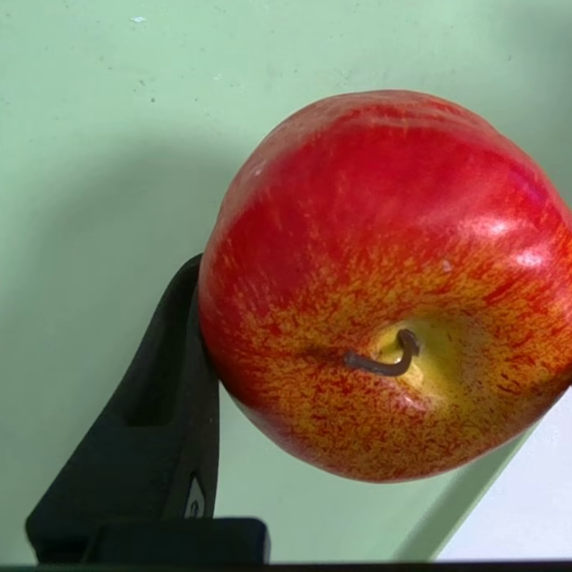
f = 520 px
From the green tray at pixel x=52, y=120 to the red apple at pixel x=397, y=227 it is 0.144 m.
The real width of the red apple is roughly 0.070 m.
